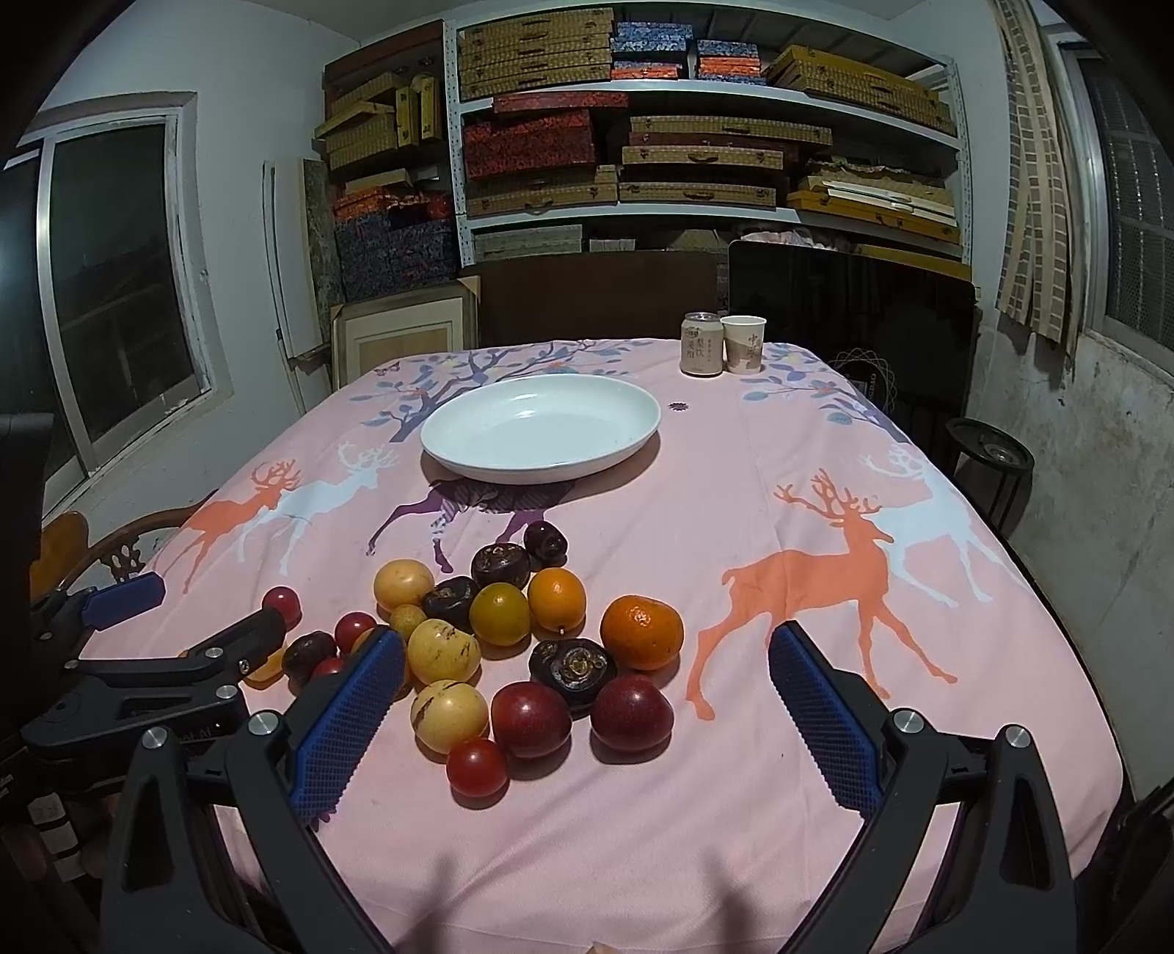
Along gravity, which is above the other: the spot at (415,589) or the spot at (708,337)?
The spot at (708,337).
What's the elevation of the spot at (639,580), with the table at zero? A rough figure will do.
0 inches.
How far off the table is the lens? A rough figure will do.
8 inches.
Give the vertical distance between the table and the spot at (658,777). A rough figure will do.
0 inches.
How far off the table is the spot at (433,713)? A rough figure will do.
1 inch.
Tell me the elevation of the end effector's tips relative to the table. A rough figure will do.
4 inches.
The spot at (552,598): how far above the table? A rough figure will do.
1 inch.
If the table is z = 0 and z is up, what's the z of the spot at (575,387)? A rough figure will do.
1 inch.
